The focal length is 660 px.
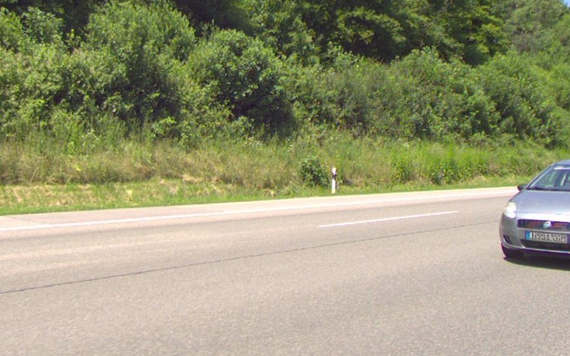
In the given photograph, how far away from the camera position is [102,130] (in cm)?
2355

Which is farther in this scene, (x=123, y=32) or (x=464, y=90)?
(x=464, y=90)

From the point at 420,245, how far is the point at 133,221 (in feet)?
20.9

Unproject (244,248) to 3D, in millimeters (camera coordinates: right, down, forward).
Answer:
(-661, 1077, 10478)

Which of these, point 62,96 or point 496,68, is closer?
point 62,96

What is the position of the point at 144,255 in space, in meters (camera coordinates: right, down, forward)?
(-2.07, 1.11, 9.57)

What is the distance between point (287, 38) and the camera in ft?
184

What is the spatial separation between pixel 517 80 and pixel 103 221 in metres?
45.6

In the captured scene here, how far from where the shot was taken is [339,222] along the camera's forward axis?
50.0 feet

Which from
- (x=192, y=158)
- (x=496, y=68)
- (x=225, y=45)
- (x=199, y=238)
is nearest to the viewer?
(x=199, y=238)

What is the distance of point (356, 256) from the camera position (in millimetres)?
9907

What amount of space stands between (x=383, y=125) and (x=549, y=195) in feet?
96.0

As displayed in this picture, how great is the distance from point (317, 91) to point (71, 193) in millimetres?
17970

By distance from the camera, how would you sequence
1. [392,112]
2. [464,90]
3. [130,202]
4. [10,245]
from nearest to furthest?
[10,245], [130,202], [392,112], [464,90]

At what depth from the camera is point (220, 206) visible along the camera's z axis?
19.6 m

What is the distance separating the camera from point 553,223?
9.70 m

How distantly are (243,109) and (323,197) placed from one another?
861 cm

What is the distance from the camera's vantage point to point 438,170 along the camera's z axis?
37.9m

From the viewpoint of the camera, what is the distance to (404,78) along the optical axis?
46.8 m

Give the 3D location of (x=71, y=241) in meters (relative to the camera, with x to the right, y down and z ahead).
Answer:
(-3.71, 1.09, 11.05)

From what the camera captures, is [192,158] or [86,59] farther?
[192,158]

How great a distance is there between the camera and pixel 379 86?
41.2 metres

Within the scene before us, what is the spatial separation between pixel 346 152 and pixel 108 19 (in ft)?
46.1
